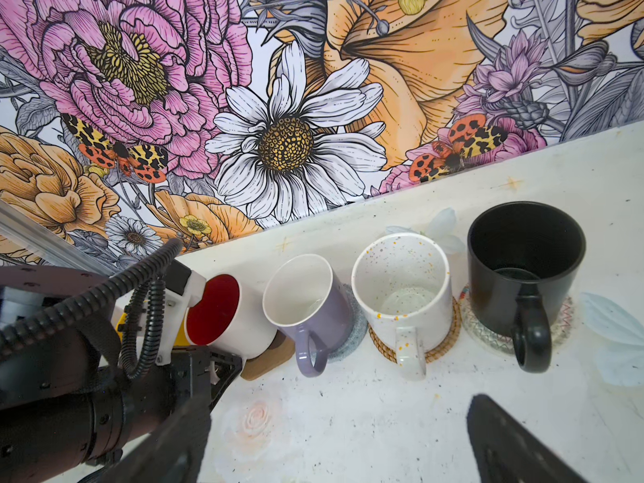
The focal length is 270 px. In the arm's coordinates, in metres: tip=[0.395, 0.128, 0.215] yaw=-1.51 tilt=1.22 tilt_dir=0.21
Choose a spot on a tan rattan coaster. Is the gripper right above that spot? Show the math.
Tan rattan coaster: pixel (439, 353)
Going straight down, the gripper lands at: (423, 469)
Error right in the picture ≈ 0.037 m
Error up in the picture ≈ 0.092 m
Picture right, in the arm's axes = (cos(yaw), sin(yaw)) = (cos(-1.51), sin(-1.51)) = (0.061, -0.998)
Picture up, in the arm's axes = (-sin(yaw), cos(yaw)) = (0.998, 0.061)
Move = error right * picture right + error up * picture up = 0.037 * (0.061, -0.998) + 0.092 * (0.998, 0.061) = (0.094, -0.031) m
Goal = tip + move = (0.395, 0.128) + (0.094, -0.031) = (0.489, 0.097) m
Length of the move = sqrt(0.094^2 + (-0.031)^2) = 0.099 m
Lined up (within 0.02 m)? 0.099 >= 0.02, so no
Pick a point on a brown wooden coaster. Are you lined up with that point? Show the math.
Brown wooden coaster: pixel (269, 359)
Going straight down, the gripper lands at: (423, 469)
Error right in the picture ≈ -0.178 m
Error up in the picture ≈ 0.118 m
Picture right, in the arm's axes = (cos(yaw), sin(yaw)) = (cos(-1.51), sin(-1.51)) = (0.061, -0.998)
Picture up, in the arm's axes = (-sin(yaw), cos(yaw)) = (0.998, 0.061)
Move = error right * picture right + error up * picture up = -0.178 * (0.061, -0.998) + 0.118 * (0.998, 0.061) = (0.107, 0.185) m
Goal = tip + move = (0.395, 0.128) + (0.107, 0.185) = (0.502, 0.313) m
Length of the move = sqrt(0.107^2 + 0.185^2) = 0.214 m
Lined up (within 0.02 m)? 0.214 >= 0.02, so no
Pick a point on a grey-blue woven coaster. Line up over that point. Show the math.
Grey-blue woven coaster: pixel (352, 334)
Going straight down, the gripper lands at: (423, 469)
Error right in the picture ≈ -0.059 m
Error up in the picture ≈ 0.130 m
Picture right, in the arm's axes = (cos(yaw), sin(yaw)) = (cos(-1.51), sin(-1.51)) = (0.061, -0.998)
Picture up, in the arm's axes = (-sin(yaw), cos(yaw)) = (0.998, 0.061)
Move = error right * picture right + error up * picture up = -0.059 * (0.061, -0.998) + 0.130 * (0.998, 0.061) = (0.126, 0.067) m
Goal = tip + move = (0.395, 0.128) + (0.126, 0.067) = (0.521, 0.195) m
Length of the move = sqrt(0.126^2 + 0.067^2) = 0.143 m
Lined up before moving (within 0.02 m)? 0.143 >= 0.02, so no
